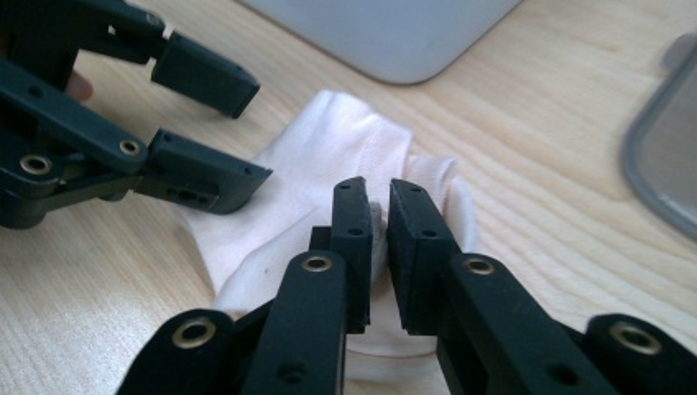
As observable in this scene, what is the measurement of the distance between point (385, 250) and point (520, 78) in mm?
148

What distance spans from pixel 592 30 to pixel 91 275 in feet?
0.952

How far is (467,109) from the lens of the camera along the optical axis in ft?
0.586

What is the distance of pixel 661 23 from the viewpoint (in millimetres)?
223

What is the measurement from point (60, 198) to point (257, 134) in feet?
0.295

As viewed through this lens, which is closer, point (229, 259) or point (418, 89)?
point (229, 259)

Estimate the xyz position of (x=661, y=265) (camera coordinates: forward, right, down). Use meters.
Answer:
(0.137, 0.122, 0.027)

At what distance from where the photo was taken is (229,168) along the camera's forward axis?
11.8 centimetres

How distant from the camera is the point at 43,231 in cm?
13.7

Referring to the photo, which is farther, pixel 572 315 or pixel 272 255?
pixel 572 315

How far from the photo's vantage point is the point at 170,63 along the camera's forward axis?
14.5cm

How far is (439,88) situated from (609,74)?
9.8 centimetres

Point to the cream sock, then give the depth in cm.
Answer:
(329, 148), 11.6 cm

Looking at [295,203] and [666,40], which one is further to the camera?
[666,40]

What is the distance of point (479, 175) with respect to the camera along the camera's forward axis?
15.7 cm

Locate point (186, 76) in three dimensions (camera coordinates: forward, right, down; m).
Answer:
(0.150, -0.068, -0.051)

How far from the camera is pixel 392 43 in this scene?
0.161 m

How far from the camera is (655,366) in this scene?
0.048 meters
